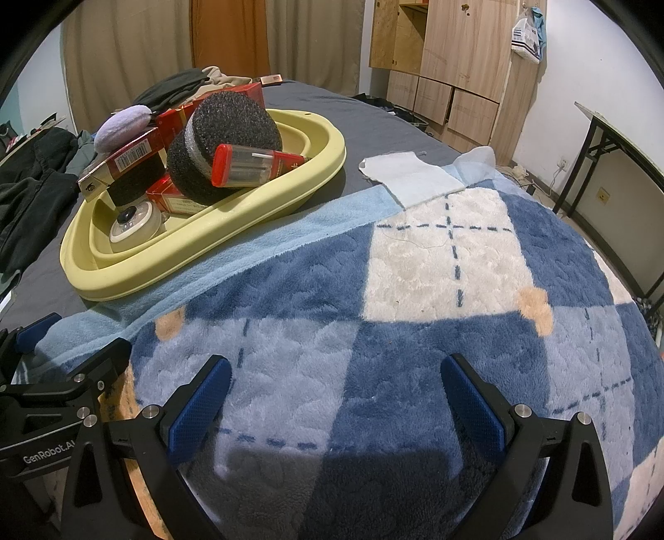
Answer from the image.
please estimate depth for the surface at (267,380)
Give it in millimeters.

~96 mm

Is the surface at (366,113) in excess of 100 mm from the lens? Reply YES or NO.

YES

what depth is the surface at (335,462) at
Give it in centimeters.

~7.5 cm

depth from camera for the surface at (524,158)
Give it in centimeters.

~124.5 cm

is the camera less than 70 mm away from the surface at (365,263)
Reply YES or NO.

NO

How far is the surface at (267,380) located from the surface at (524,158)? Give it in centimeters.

~193.8 cm

